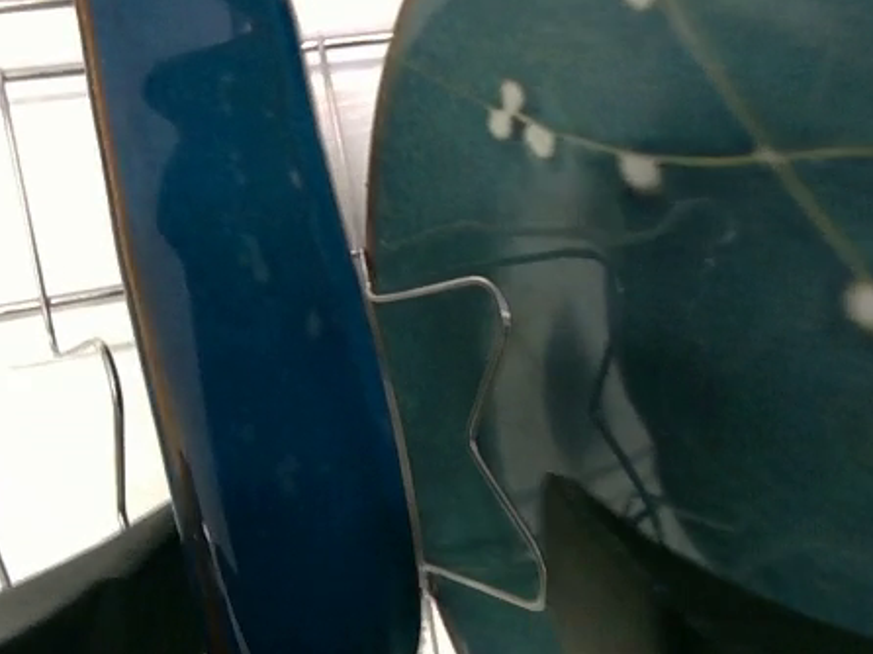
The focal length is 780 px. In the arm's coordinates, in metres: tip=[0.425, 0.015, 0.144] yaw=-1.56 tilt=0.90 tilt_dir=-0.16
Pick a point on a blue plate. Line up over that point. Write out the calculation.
Blue plate: at (253, 327)
Spot straight below the gripper: (384, 497)
Offset right in the picture: about -0.025 m
Offset up in the picture: about 0.028 m
Picture right, in the arm's axes = (cos(yaw), sin(yaw)) = (cos(-1.56), sin(-1.56)) = (0.011, -1.000)
Picture up, in the arm's axes = (-sin(yaw), cos(yaw)) = (1.000, 0.011)
Move = offset right * picture right + offset up * picture up = -0.025 * (0.011, -1.000) + 0.028 * (1.000, 0.011) = (0.028, 0.025) m
New position = tip + move = (0.425, 0.015) + (0.028, 0.025) = (0.453, 0.040) m
Distance to move = sqrt(0.028^2 + 0.025^2) = 0.038 m
Lined up before moving (within 0.02 m)? 0.038 >= 0.02, so no
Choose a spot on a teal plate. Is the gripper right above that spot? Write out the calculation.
Teal plate: at (727, 151)
Spot straight below the gripper: (384, 497)
Offset right in the picture: about 0.048 m
Offset up in the picture: about 0.057 m
Picture right, in the arm's axes = (cos(yaw), sin(yaw)) = (cos(-1.56), sin(-1.56)) = (0.011, -1.000)
Picture up, in the arm's axes = (-sin(yaw), cos(yaw)) = (1.000, 0.011)
Move = offset right * picture right + offset up * picture up = 0.048 * (0.011, -1.000) + 0.057 * (1.000, 0.011) = (0.058, -0.047) m
New position = tip + move = (0.425, 0.015) + (0.058, -0.047) = (0.483, -0.032) m
Distance to move = sqrt(0.058^2 + (-0.047)^2) = 0.075 m
Lined up (within 0.02 m)? 0.075 >= 0.02, so no
